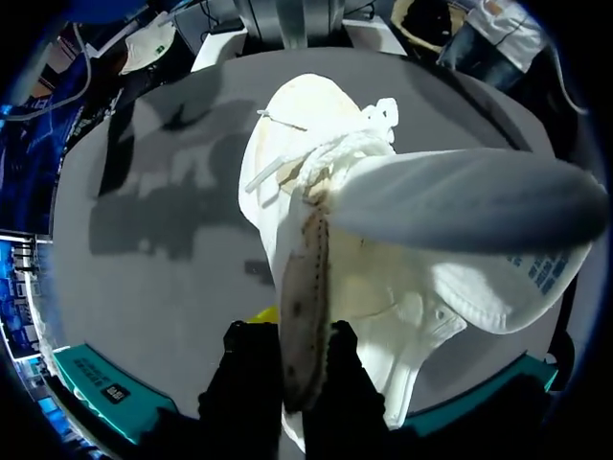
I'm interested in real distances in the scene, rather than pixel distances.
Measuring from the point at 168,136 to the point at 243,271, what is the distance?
241mm

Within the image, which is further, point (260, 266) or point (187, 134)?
point (187, 134)

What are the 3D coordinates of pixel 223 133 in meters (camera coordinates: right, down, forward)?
(-0.101, -0.127, 0.235)

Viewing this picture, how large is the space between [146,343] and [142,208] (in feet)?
0.73

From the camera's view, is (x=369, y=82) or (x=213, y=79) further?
(x=213, y=79)

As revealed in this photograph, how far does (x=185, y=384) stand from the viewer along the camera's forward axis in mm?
212

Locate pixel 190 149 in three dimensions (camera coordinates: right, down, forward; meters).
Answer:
(-0.153, -0.112, 0.238)

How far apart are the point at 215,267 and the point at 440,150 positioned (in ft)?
1.07

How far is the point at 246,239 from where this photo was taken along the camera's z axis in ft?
0.73

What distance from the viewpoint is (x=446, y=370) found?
0.18m

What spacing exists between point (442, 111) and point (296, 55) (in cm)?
24.7

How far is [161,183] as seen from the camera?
23.8 cm

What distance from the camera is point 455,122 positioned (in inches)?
8.33

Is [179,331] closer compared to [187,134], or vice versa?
[179,331]

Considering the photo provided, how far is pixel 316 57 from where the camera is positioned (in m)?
0.24

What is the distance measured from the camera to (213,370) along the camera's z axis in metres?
0.21

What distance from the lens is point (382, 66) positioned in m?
0.23

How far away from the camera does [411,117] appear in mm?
218

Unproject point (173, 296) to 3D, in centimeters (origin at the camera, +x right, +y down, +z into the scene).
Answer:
(-16.9, 9.0, 22.4)

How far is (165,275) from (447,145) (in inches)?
16.96

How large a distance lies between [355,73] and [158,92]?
0.37 metres
